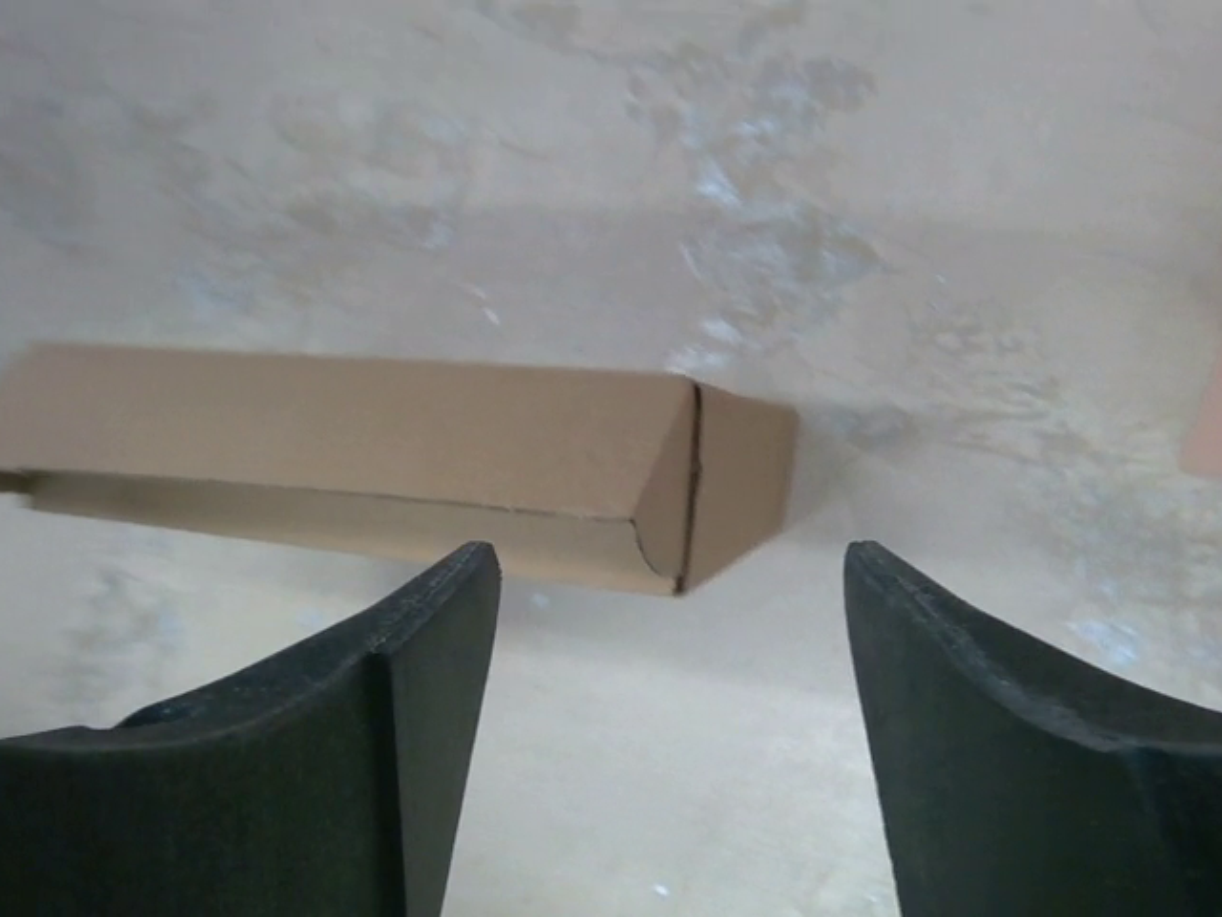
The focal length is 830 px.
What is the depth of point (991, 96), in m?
0.381
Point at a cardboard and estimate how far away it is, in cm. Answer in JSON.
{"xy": [613, 472], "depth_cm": 21.3}
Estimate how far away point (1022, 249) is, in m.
0.379
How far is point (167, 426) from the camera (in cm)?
25.5
